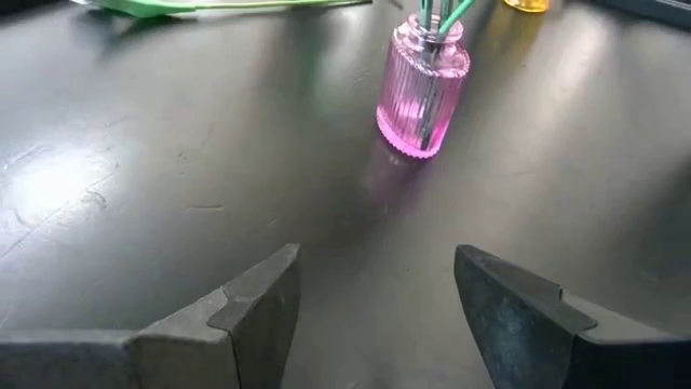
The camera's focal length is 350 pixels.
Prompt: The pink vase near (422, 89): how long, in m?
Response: The longest side of the pink vase near (422, 89) is approximately 0.076 m.

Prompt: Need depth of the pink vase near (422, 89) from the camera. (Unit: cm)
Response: The pink vase near (422, 89) lies at roughly 20.7 cm from the camera.

